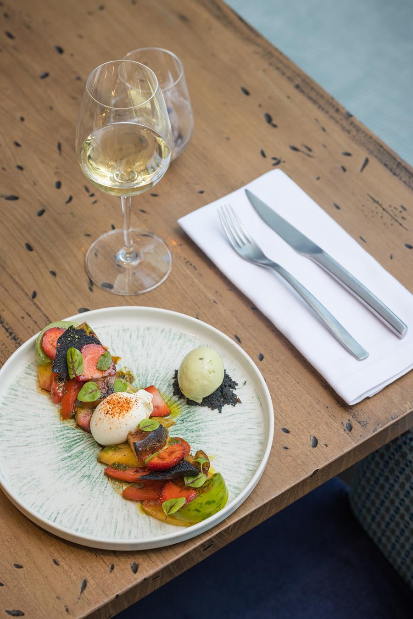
Q: From the camera, how far is the red tomato wedge at (125, 473), in cm? Roughly is fine.
A: 79 centimeters.
Q: From the camera, how far is the white wine glass at (124, 170), in cm? Roughly is fine.
A: 85 centimeters.
Q: From the camera, how far is the fork, in cm? Roughly is fine.
A: 95 centimeters.
Q: From the camera, how far is the burrata ball at (119, 416), in cm? Roughly is fine.
A: 79 centimeters.
Q: From the camera, how far is the plated salad dish, in cm? Roughly is fine.
A: 80 centimeters.
